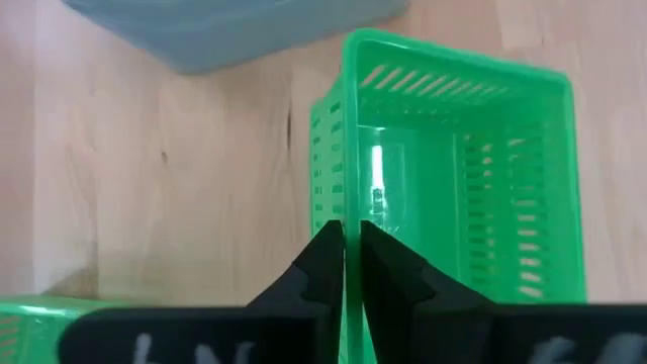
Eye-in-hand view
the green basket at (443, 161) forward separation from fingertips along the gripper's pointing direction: 9.4 centimeters
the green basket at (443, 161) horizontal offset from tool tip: right by 6.2 centimeters
